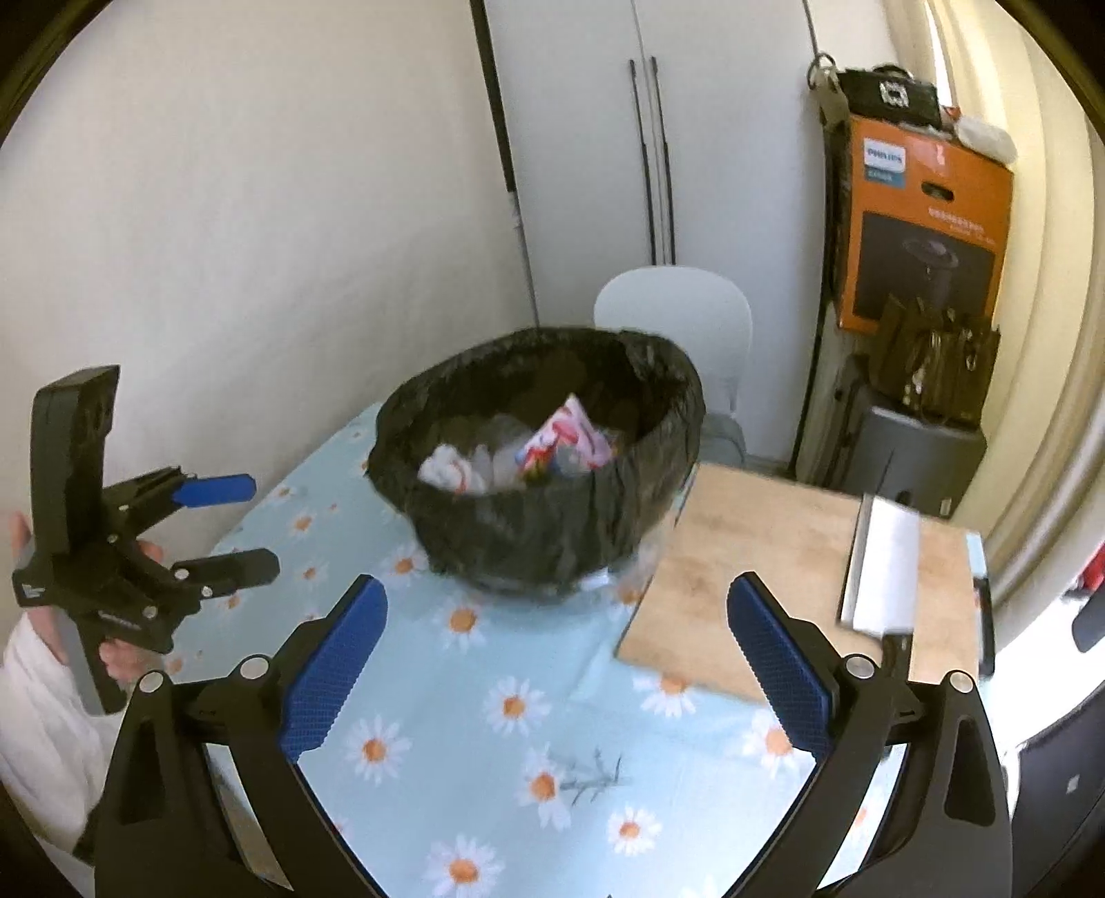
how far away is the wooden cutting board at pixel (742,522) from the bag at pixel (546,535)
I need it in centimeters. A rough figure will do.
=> 25
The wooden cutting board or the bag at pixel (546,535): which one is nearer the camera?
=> bag
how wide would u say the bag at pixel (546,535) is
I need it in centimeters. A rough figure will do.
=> 22
